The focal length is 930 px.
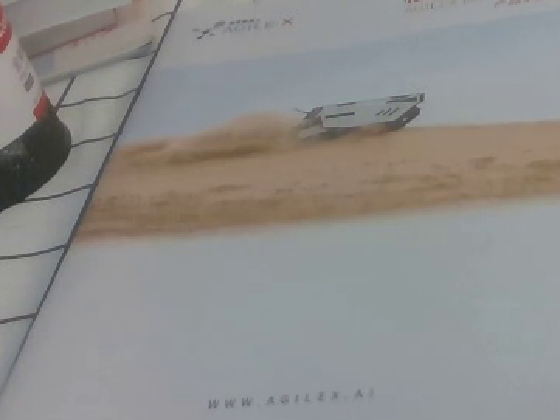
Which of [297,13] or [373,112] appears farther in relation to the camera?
[297,13]

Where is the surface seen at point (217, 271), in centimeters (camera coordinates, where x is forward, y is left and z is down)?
(34.3, 2.3, 2.3)

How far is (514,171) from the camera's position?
1.095ft

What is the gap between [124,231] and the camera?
1.223ft

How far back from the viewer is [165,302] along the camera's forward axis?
33.9 centimetres

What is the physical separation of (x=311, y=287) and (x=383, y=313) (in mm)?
31

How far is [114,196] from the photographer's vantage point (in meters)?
0.393

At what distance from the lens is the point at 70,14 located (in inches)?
19.05

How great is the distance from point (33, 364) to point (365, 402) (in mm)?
124

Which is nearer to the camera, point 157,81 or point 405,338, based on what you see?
point 405,338

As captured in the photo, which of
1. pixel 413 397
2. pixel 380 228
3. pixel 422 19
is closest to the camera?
pixel 413 397

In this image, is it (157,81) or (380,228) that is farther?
(157,81)

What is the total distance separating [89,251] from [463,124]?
15.3 centimetres

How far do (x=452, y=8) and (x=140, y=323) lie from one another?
0.696ft

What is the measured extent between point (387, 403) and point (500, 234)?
0.076 metres

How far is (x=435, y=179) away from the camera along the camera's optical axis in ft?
1.130

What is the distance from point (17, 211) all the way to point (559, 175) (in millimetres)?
232

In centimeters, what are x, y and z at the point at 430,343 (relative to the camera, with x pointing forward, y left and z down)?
(28.6, -4.7, 4.1)

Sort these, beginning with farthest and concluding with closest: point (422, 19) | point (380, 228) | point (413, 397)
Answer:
point (422, 19), point (380, 228), point (413, 397)

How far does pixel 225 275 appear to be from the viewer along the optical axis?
340mm

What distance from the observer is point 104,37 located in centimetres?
49.4

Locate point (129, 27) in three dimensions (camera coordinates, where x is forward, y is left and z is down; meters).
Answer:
(0.491, 0.076, -0.093)

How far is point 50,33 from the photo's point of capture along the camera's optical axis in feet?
1.605
